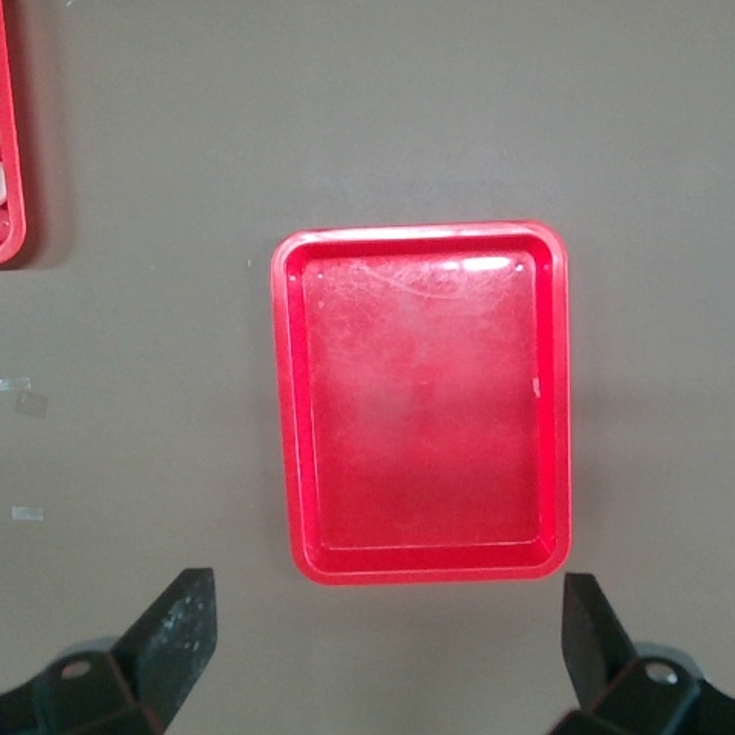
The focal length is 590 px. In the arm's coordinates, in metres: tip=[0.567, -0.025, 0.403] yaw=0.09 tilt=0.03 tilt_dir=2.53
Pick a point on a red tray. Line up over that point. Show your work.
Red tray: at (421, 336)
Spot straight below the gripper: (429, 391)
Error right in the image ≈ -0.006 m
Error up in the image ≈ 0.054 m
Image right, in the arm's axes = (cos(yaw), sin(yaw)) = (cos(0.09), sin(0.09)) = (0.996, 0.090)
Image up, in the arm's axes = (-sin(yaw), cos(yaw)) = (-0.090, 0.996)
Move = error right × image right + error up × image up = -0.006 × (0.996, 0.090) + 0.054 × (-0.090, 0.996) = (-0.011, 0.053) m
New position = tip + move = (0.567, -0.025) + (-0.011, 0.053) = (0.556, 0.028) m
Length of the move = √((-0.011)² + 0.053²) = 0.054 m
Already lined up (within 0.02 m)? 0.054 ≥ 0.02, so no
